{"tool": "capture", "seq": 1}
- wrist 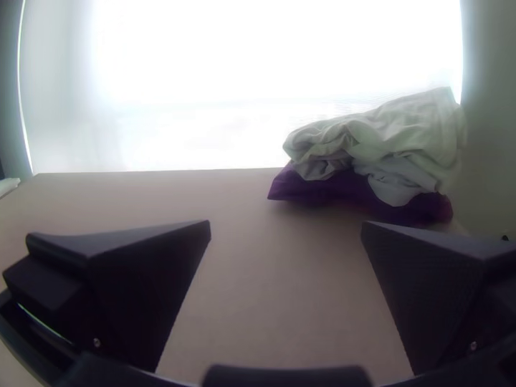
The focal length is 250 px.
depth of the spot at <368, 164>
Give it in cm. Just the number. 31.4
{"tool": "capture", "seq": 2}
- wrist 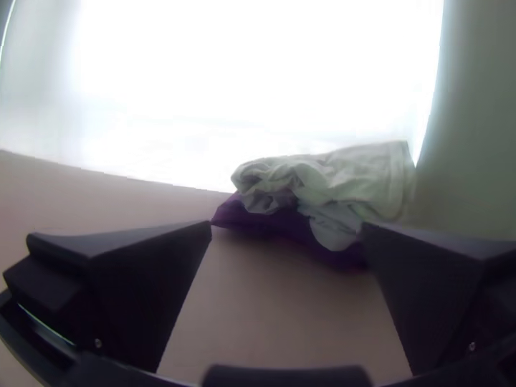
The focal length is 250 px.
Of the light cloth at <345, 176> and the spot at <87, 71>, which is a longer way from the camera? spot at <87, 71>
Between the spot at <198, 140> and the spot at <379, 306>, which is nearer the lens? spot at <379, 306>
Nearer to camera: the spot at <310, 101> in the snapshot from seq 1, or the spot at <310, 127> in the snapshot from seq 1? spot at <310, 127> in the snapshot from seq 1
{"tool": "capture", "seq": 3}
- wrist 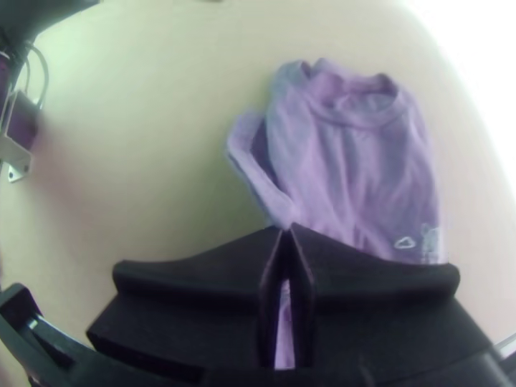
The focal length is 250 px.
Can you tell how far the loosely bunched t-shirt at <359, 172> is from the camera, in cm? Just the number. 17.7
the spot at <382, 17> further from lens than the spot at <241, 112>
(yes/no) yes
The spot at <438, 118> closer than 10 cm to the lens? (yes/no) no
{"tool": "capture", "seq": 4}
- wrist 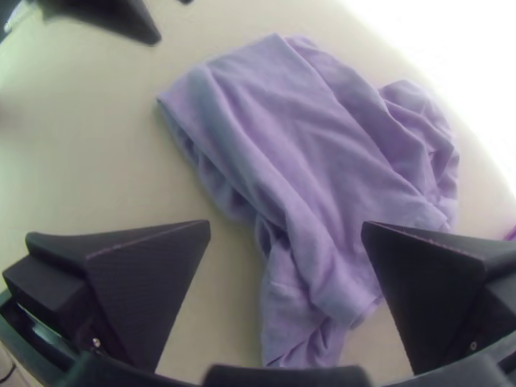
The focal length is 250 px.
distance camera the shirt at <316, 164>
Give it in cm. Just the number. 18.8
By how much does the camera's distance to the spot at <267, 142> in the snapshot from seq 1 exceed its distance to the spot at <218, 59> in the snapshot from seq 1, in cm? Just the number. 10.2
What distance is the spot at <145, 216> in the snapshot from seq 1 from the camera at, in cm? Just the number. 40.0
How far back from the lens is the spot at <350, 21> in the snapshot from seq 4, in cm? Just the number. 27.6
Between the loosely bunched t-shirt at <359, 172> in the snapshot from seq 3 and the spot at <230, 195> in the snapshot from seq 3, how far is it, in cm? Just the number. 10.6
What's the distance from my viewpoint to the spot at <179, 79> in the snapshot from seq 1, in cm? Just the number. 65.1
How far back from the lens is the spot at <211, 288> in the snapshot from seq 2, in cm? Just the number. 28.9
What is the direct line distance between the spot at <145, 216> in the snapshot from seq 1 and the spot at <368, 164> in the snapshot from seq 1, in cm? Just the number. 36.9
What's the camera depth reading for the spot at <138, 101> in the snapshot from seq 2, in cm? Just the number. 64.8
